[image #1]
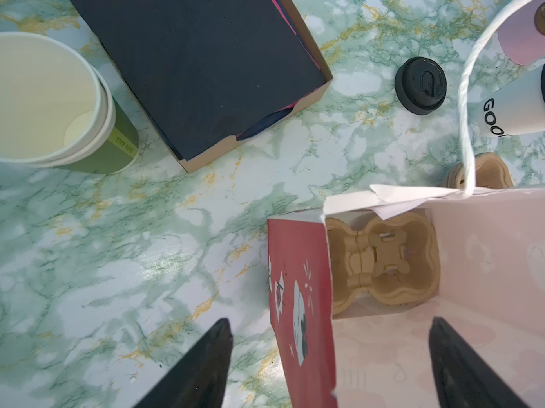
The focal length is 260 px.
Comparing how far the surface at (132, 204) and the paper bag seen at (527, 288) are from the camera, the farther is the surface at (132, 204).
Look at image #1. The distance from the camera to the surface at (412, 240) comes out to 33.3 cm.
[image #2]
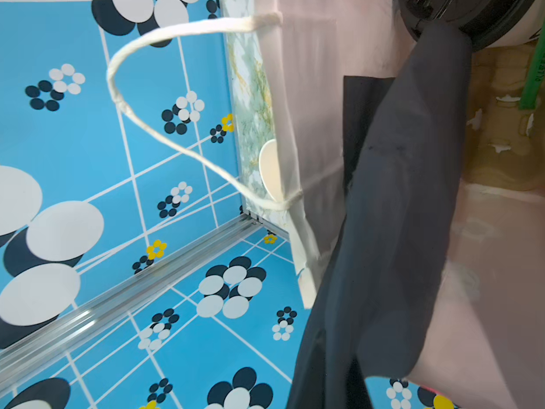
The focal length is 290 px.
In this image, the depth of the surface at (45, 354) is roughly 51.3 cm.
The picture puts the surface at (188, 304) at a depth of 57.2 cm.
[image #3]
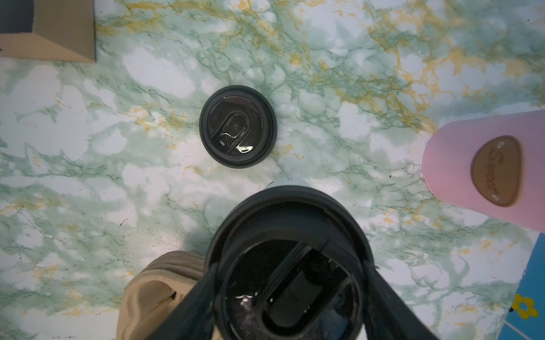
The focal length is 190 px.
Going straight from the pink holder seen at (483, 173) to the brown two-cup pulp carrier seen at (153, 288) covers 33.5 cm.
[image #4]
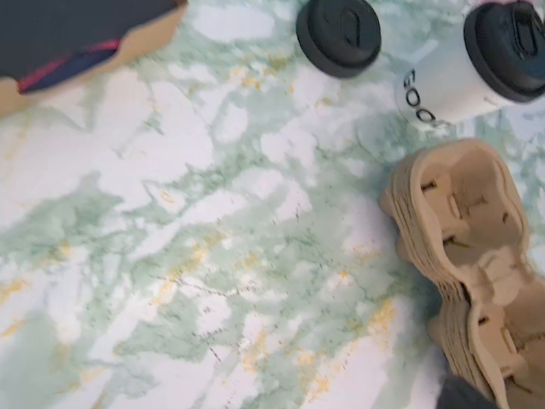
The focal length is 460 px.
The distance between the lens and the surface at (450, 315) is 40.3 cm.
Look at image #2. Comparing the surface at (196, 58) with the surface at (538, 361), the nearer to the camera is the surface at (538, 361).
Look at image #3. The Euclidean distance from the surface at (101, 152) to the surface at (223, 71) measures 17.1 cm.
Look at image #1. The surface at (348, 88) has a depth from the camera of 38.5 cm.
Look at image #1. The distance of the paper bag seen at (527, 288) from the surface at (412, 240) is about 14.1 cm.
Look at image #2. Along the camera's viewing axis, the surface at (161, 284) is 60.3 cm out.
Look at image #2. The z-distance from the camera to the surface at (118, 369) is 49.7 cm.
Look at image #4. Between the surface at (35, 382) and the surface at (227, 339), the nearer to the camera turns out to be the surface at (35, 382).
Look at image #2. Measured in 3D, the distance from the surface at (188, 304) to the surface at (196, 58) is 41.5 cm.
